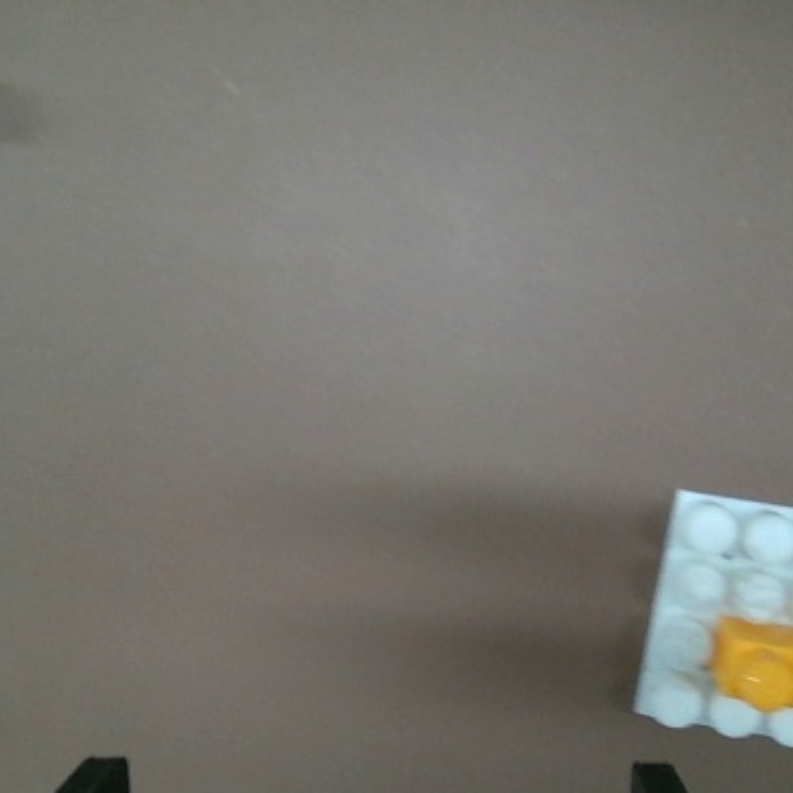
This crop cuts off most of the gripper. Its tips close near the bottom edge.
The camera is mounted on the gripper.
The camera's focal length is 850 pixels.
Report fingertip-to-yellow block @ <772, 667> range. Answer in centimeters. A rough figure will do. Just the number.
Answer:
31
